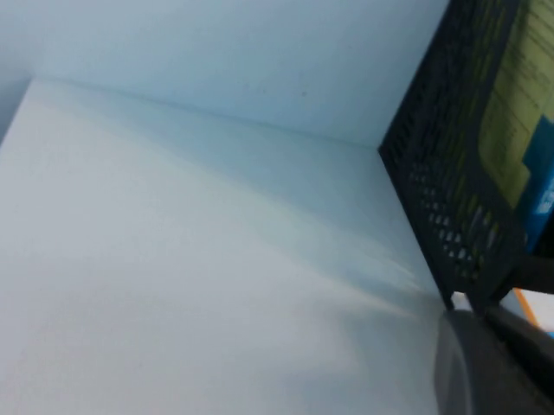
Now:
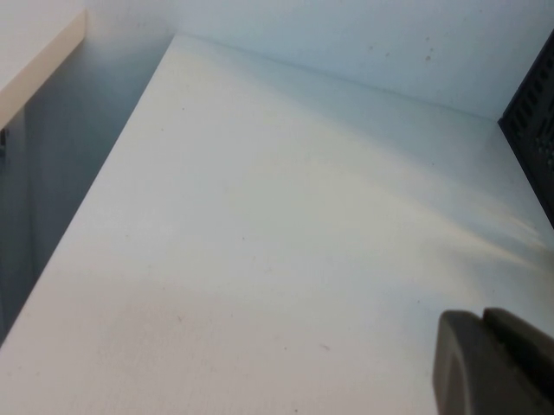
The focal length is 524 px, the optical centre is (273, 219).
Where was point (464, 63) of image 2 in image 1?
[341, 97]
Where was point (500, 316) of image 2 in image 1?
on the gripper
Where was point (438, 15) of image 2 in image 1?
[311, 52]
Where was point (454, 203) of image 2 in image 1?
[333, 251]
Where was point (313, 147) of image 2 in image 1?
[188, 205]
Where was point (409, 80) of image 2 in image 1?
[290, 115]
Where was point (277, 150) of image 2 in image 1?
[146, 216]
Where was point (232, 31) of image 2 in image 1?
[98, 72]
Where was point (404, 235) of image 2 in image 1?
[282, 298]
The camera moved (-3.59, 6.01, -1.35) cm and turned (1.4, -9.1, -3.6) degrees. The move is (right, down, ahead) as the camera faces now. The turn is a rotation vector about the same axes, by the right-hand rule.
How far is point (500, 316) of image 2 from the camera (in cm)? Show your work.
Match in image 1: it moves with the camera, so can't triangulate
Depth ≈ 10.7 cm
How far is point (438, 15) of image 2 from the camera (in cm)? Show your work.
Match in image 1: (311, 52)
Lens distortion: small
Corrected for the turn = (311, 52) rotated by (-1.4, 9.1, 3.6) degrees = (406, 67)
Parallax in y = 67 − 15 = 52 px
Pixels from centre = 67 − 219 = -152 px
Depth = (focal length × move down − pixels from centre × move ahead) ÷ parallax = (524 × 6.01 − (-152) × (-1.35)) ÷ 52 = (3149.24 − 205.2) ÷ 52 = 2944.04 ÷ 52 = 56.6 cm
